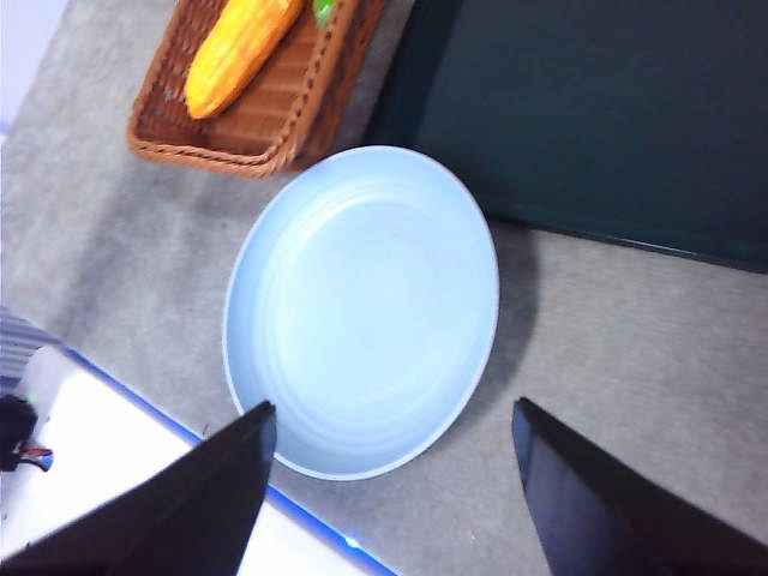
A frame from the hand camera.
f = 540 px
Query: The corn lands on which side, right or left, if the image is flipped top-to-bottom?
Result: left
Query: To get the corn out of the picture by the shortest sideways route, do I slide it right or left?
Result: left
